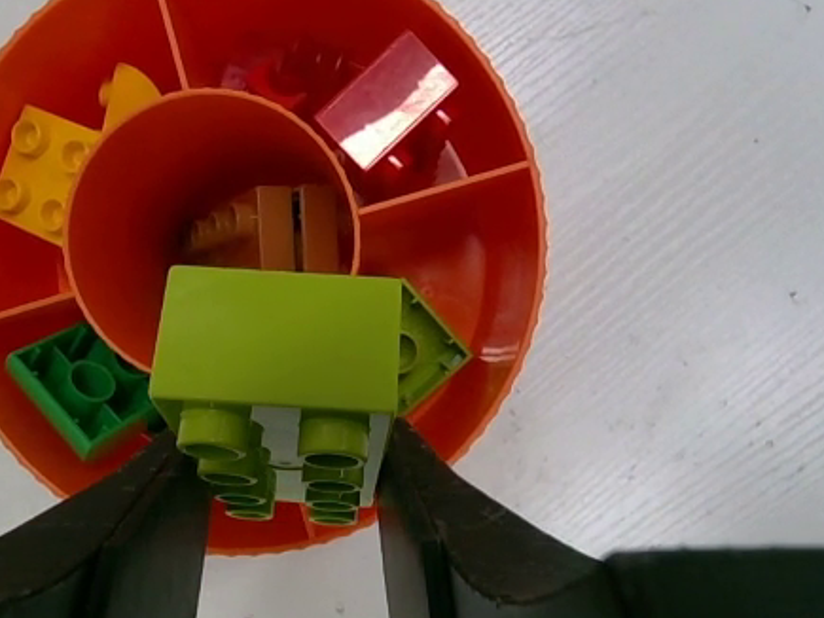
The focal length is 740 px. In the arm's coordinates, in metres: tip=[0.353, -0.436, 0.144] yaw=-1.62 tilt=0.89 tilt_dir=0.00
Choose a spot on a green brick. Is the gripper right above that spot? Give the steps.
Green brick: pixel (93, 397)
Spot straight below the gripper: (290, 430)
Gap right in the picture: about -0.057 m
Gap up in the picture: about 0.004 m
Picture right, in the arm's axes = (cos(yaw), sin(yaw)) = (cos(-1.62), sin(-1.62)) = (-0.049, -0.999)
Picture up, in the arm's axes = (-sin(yaw), cos(yaw)) = (0.999, -0.049)
Move = gap right * picture right + gap up * picture up = -0.057 * (-0.049, -0.999) + 0.004 * (0.999, -0.049) = (0.007, 0.057) m
Goal = tip + move = (0.353, -0.436) + (0.007, 0.057) = (0.360, -0.379) m
Distance to move = sqrt(0.007^2 + 0.057^2) = 0.057 m
Lined up (within 0.02 m)? 0.057 >= 0.02, so no
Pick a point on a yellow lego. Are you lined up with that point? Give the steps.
Yellow lego: pixel (46, 150)
Spot straight below the gripper: (290, 430)
Gap right in the picture: about -0.067 m
Gap up in the picture: about 0.069 m
Picture right, in the arm's axes = (cos(yaw), sin(yaw)) = (cos(-1.62), sin(-1.62)) = (-0.049, -0.999)
Picture up, in the arm's axes = (-sin(yaw), cos(yaw)) = (0.999, -0.049)
Move = gap right * picture right + gap up * picture up = -0.067 * (-0.049, -0.999) + 0.069 * (0.999, -0.049) = (0.072, 0.064) m
Goal = tip + move = (0.353, -0.436) + (0.072, 0.064) = (0.425, -0.372) m
Distance to move = sqrt(0.072^2 + 0.064^2) = 0.096 m
Lined up (within 0.02 m)? 0.096 >= 0.02, so no
